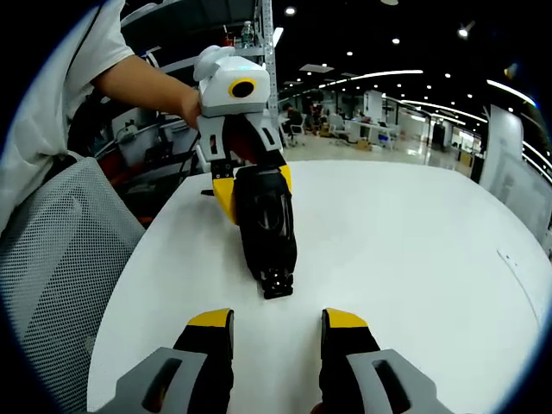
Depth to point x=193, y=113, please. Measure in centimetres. Point x=193, y=113 appears at a camera distance of 20.1 centimetres.
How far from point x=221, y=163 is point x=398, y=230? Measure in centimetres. The direct distance between point x=398, y=230 and point x=221, y=163 works out to 24.5 centimetres.
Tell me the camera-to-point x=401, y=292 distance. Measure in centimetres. Measured from the camera, point x=401, y=292 is 13.4 centimetres away.
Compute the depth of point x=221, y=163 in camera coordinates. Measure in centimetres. The depth of point x=221, y=163 is 19.3 centimetres.
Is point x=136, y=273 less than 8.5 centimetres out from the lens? No.
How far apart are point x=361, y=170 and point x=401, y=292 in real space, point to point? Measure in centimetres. The straight-line distance between point x=361, y=170 and point x=401, y=292 is 37.1 centimetres.
